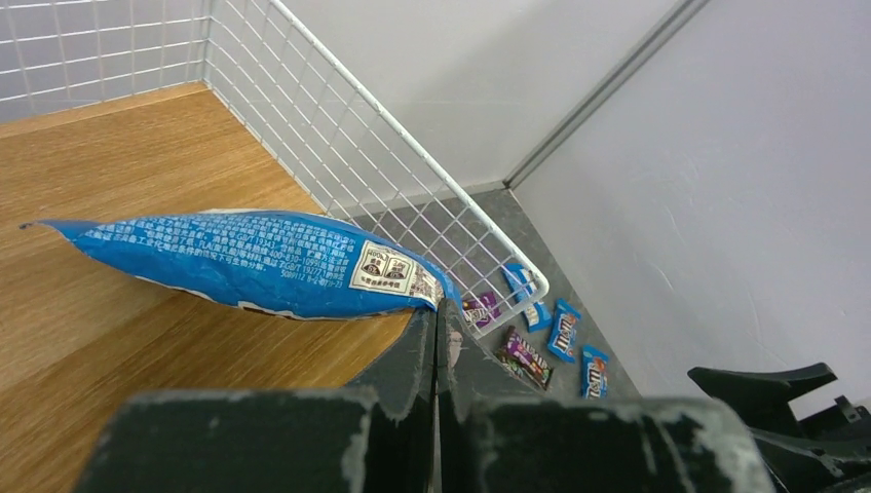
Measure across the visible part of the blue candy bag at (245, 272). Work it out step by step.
Actual span: about 3.0 cm
Edges: (242, 307), (251, 210)
Apparent span = sqrt((251 - 242)^2 + (307 - 210)^2) = 97 px
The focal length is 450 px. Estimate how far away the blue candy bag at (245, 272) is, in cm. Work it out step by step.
Depth = focal length * actual span / apparent span = 450 * 3.0 / 97 = 13.9 cm
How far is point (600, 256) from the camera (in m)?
0.945
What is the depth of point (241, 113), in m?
0.483
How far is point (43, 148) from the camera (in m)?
0.172
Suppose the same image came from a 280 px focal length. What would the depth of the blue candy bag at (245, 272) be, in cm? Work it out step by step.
Depth = focal length * actual span / apparent span = 280 * 3.0 / 97 = 8.7 cm
